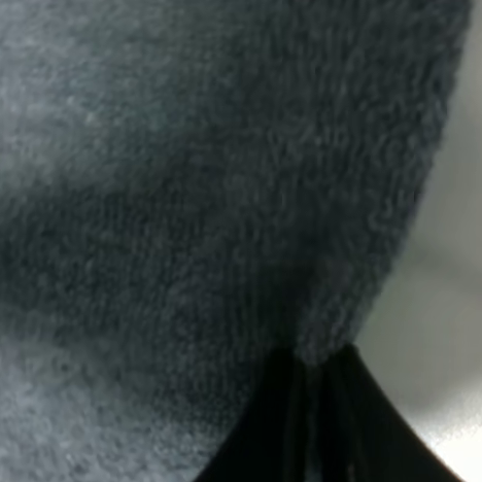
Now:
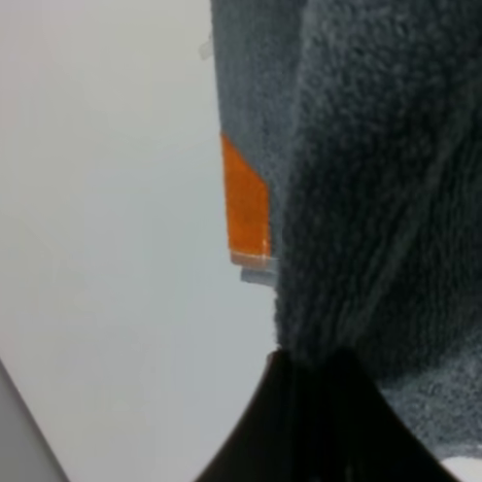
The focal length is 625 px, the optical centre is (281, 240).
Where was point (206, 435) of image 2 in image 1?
out of view
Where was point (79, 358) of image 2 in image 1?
out of view
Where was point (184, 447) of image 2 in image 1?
out of view
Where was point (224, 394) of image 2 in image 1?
out of view
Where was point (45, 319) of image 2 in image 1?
out of view
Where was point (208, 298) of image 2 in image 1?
out of view
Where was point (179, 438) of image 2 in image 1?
out of view
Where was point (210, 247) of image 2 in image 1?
out of view
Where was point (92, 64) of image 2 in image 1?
out of view
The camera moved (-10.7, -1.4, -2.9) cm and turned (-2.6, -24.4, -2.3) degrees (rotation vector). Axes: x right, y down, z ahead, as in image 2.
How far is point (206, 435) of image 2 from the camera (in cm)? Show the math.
In image 1: out of view, so can't triangulate
Depth ≈ 26.6 cm
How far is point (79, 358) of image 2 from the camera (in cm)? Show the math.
In image 1: out of view, so can't triangulate
Depth ≈ 29.8 cm
